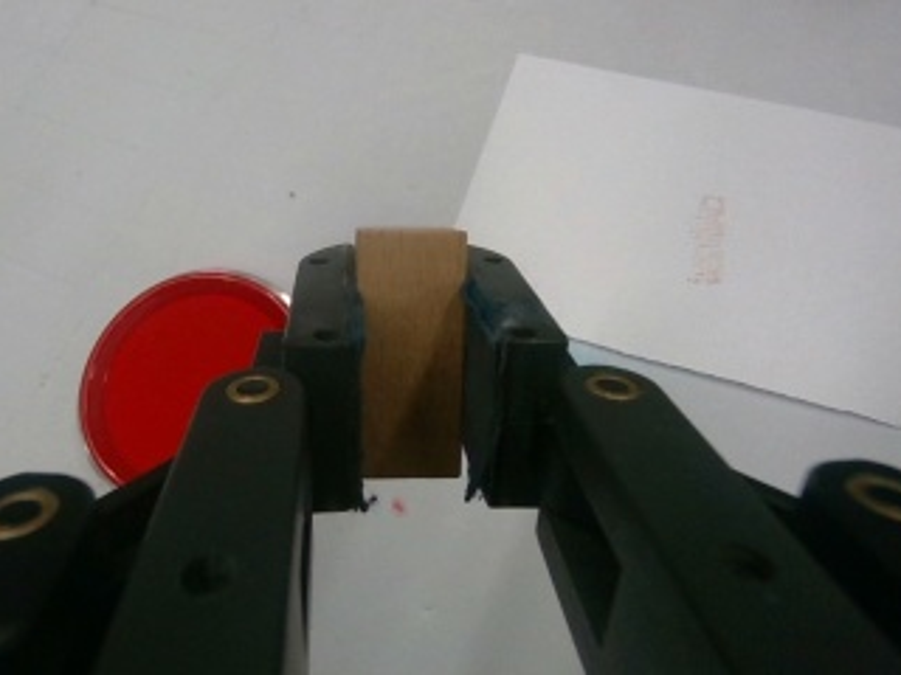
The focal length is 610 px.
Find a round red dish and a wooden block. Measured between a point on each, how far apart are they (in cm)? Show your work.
Round red dish: at (181, 338), depth ≈ 19.8 cm
Wooden block: at (412, 260), depth ≈ 9.2 cm
Offset across the image ≈ 6.8 cm
Depth offset = 19.8 − 9.2 = 10.6 cm
Distance = √(offset across the image² + depth offset²) = √(6.8² + 10.6²) = 12.6 cm
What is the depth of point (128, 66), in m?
0.254
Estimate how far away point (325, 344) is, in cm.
7.7
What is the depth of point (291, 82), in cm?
24.0
